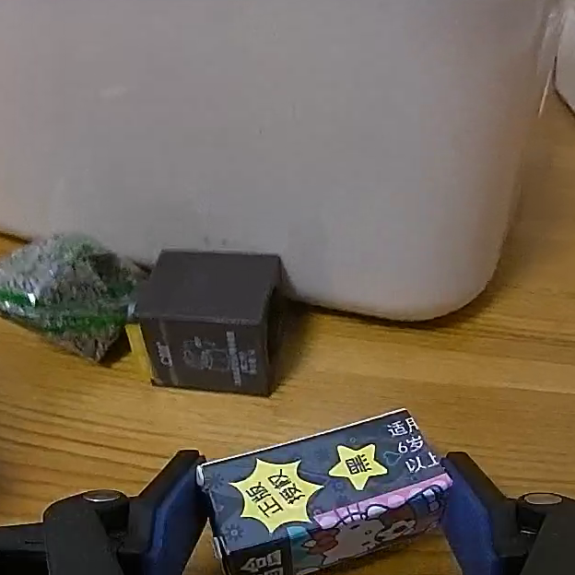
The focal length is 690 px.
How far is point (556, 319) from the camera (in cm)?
23.3
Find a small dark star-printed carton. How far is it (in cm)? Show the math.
Location: (327, 506)
Edge pixels: (212, 532), (446, 467)
Apparent size = √((446 - 212)² + (532 - 467)²) = 243 px
Real size ≈ 4.6 cm
Depth = focal length · real size / apparent size = 690 · 4.6 / 243 = 13.1 cm
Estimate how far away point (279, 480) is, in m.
0.128
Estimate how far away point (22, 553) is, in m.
0.086
